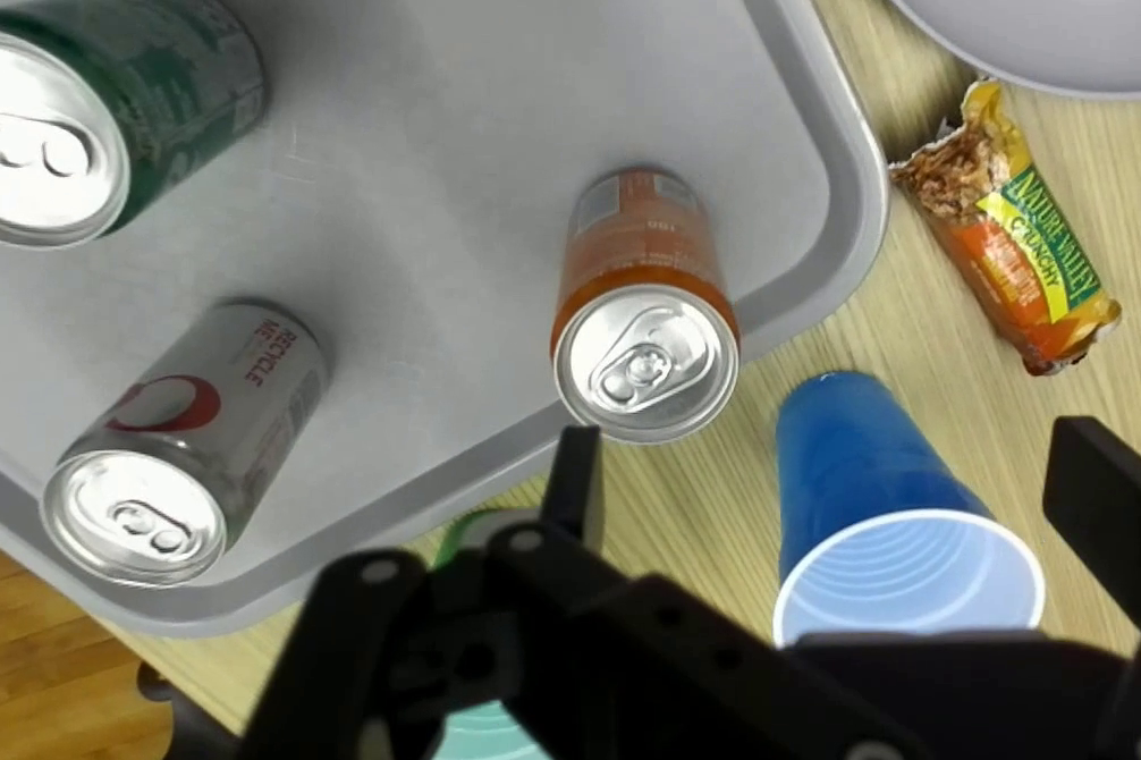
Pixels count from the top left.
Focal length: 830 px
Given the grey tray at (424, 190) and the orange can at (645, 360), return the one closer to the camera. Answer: The orange can sits closer.
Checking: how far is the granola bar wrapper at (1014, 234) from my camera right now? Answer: It's roughly 31.5 cm from the lens.
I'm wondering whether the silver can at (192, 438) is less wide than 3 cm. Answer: No.
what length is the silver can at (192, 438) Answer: About 11.3 cm.
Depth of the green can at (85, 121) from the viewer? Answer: About 19.9 cm from the camera.
